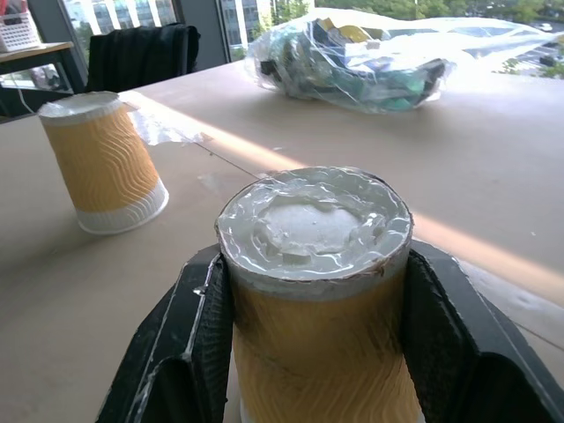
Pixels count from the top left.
Q1. How far into the scene is pixel (390, 334), counting from the camera, in mm? Answer in JSON.
A1. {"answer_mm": 82}

Q2. Determine the distance from pixel (267, 157) to pixel (351, 268). Answer in mm. Answer in JSON.
A2. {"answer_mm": 270}

Q3. Next: pixel (351, 268) or pixel (267, 157), which is closer to the camera? Answer in JSON.
A3. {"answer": "pixel (351, 268)"}

